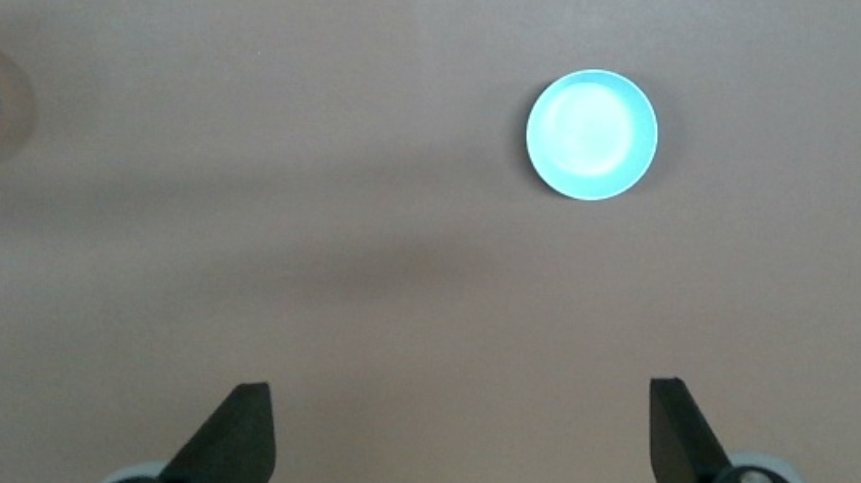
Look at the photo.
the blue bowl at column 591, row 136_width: 12.6 centimetres
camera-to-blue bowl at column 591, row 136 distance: 62.4 centimetres
